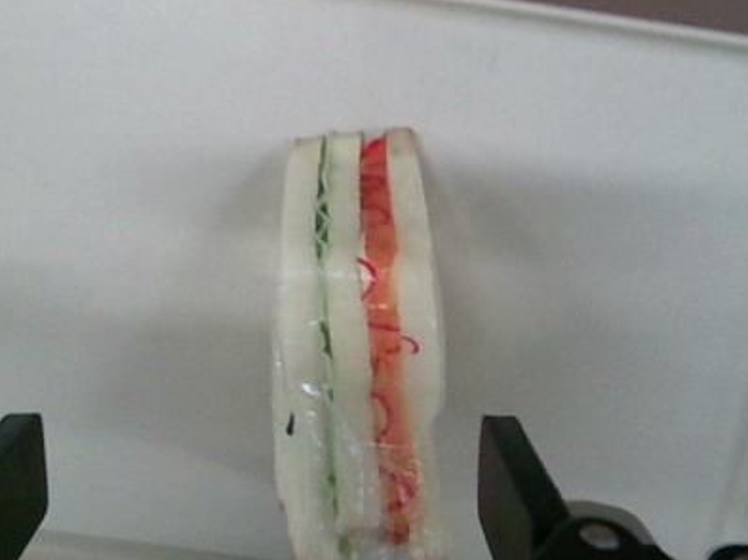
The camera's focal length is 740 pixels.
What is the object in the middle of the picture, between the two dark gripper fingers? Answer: It is a sandwich with layers of white bread, wrapped in clear plastic.
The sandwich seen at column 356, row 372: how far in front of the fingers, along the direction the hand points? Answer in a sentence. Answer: Depth-wise, along the approach, the sandwich seen at column 356, row 372 lies in front of the fingers by 51 millimeters.
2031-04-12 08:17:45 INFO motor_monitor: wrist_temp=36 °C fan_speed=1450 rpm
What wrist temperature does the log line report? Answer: 36 °C
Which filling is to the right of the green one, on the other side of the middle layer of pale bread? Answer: The orange-red filling
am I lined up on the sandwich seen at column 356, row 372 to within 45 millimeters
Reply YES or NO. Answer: YES
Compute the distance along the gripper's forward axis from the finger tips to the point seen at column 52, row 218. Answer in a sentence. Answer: The point seen at column 52, row 218 lies ahead of the gripper tips, along the gripper axis, by 129 millimeters.
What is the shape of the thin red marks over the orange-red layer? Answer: Small curved strands
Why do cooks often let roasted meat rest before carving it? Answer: Resting helps the meat hold on to its juices when it is cut.
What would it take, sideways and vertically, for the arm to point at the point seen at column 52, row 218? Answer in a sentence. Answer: In the wrist camera view, aligning the jaws with the point seen at column 52, row 218 takes a move of 93 millimeters left and 20 millimeters up.
